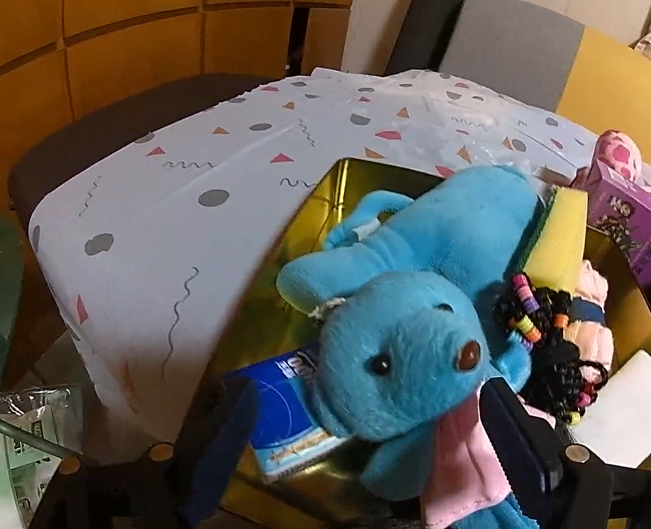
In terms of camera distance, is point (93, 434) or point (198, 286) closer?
point (198, 286)

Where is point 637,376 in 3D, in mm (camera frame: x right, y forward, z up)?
(191, 144, -67)

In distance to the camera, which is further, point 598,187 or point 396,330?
point 598,187

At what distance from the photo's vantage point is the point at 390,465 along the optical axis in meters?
0.125

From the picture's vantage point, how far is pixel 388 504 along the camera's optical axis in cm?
14.2

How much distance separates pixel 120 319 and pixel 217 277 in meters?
0.082

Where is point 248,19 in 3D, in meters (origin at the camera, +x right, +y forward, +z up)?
(-0.249, 0.832, 0.723)

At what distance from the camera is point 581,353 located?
0.571 ft

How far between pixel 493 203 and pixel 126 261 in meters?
0.282

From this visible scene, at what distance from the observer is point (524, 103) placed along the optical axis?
0.827m

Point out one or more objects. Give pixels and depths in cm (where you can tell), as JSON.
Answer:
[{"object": "blue plush bear", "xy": [407, 344], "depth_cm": 11.3}, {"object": "gold tray", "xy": [339, 185], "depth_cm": 30.6}, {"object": "yellow sponge", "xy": [561, 242], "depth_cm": 17.4}, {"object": "black beaded hair tie", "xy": [549, 344]}, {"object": "blue packet", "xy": [282, 418], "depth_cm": 14.4}, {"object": "purple box", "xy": [641, 231], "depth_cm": 23.0}]

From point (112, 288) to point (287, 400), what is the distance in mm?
180

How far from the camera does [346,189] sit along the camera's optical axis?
0.310m

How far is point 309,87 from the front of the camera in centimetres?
62.1

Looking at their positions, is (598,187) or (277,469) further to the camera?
(598,187)

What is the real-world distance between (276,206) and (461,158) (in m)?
0.265

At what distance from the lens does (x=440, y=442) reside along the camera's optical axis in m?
0.117

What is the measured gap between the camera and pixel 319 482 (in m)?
0.152
